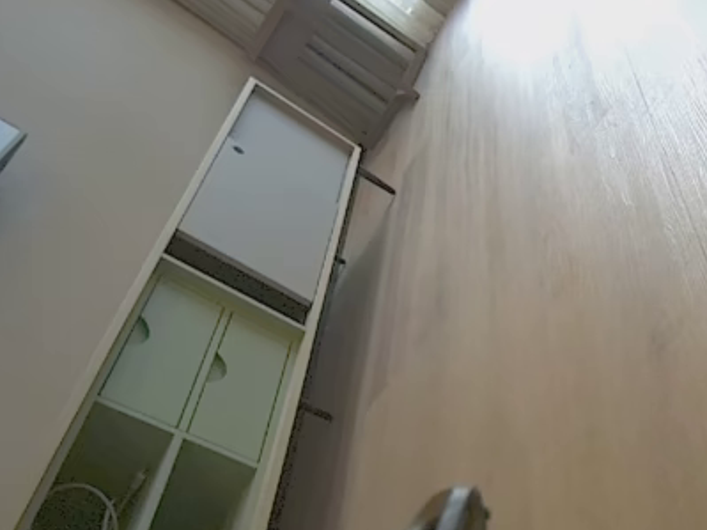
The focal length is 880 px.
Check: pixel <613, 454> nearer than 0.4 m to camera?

No

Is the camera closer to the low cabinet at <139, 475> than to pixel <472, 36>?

Yes

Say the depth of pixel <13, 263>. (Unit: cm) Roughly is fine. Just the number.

238

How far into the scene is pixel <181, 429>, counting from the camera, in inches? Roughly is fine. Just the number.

66

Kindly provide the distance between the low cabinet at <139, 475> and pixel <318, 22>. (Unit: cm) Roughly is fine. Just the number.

220

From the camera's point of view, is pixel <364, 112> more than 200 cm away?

Yes

